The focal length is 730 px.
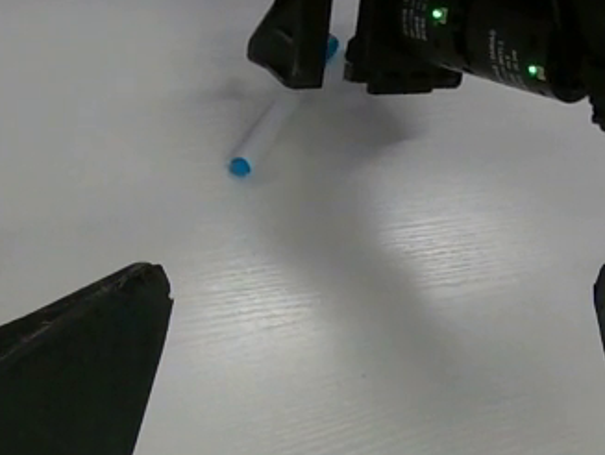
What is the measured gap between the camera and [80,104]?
430 millimetres

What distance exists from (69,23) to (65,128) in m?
0.072

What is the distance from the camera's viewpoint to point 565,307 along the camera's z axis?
447 mm

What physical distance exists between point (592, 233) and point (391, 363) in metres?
0.175

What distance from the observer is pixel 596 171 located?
495 millimetres

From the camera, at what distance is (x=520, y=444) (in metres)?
0.407

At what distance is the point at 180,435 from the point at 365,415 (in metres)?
0.096

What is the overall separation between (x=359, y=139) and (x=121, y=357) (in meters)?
0.343

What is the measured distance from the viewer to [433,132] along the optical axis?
1.563ft

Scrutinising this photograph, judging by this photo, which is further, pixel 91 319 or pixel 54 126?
pixel 54 126

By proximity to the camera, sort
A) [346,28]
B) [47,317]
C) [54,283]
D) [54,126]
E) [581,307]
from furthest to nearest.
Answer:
[346,28] > [581,307] > [54,126] > [54,283] > [47,317]

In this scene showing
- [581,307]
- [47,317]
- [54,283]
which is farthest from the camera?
[581,307]

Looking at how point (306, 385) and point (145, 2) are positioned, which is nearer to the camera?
point (306, 385)

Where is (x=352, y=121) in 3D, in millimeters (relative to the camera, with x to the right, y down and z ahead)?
(33, -69, 466)

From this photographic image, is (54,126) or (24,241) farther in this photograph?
(54,126)

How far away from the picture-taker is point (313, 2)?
362 millimetres

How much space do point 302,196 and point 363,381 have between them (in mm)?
114

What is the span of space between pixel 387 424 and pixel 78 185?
0.212 m

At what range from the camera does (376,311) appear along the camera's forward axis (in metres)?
0.420

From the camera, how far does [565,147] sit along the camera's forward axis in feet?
1.630

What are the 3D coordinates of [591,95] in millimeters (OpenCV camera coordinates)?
(116, -53, 277)

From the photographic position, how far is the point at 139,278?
144 millimetres

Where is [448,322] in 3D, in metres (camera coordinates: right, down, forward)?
(0.087, 0.057, 0.426)
